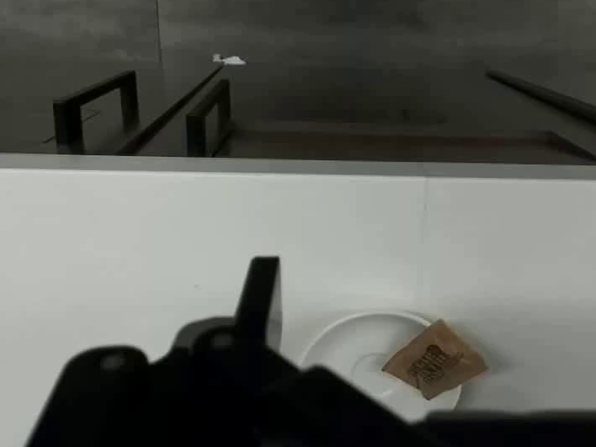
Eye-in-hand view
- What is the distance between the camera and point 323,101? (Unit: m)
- 1.59 m
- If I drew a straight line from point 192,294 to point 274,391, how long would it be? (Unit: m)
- 0.35 m
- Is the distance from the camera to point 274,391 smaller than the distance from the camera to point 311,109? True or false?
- True
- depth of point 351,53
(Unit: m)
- 1.55 m
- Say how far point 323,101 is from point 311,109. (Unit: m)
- 0.04 m
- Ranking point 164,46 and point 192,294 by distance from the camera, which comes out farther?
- Point 164,46
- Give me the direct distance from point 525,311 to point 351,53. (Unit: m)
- 1.22 m
